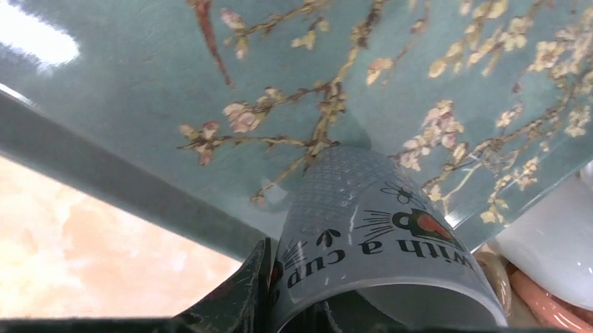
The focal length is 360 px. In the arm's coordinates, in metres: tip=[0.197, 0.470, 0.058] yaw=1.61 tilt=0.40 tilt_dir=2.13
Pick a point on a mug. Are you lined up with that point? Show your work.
Mug: at (578, 242)
Spot straight below the gripper: (267, 203)
Offset right in the image: about 0.177 m
Offset up in the image: about -0.041 m
Image right, in the arm's axes = (cos(yaw), sin(yaw)) = (cos(1.61), sin(1.61)) = (-0.039, 0.999)
Image up, in the arm's axes = (-sin(yaw), cos(yaw)) = (-0.999, -0.039)
Move = offset right * image right + offset up * image up = 0.177 * (-0.039, 0.999) + (-0.041) * (-0.999, -0.039) = (0.034, 0.178) m
Target = tip + move = (0.197, 0.470) + (0.034, 0.178) = (0.231, 0.648) m
Length of the move = sqrt(0.034^2 + 0.178^2) = 0.181 m
Lined up (within 0.02 m)? 0.181 >= 0.02, so no
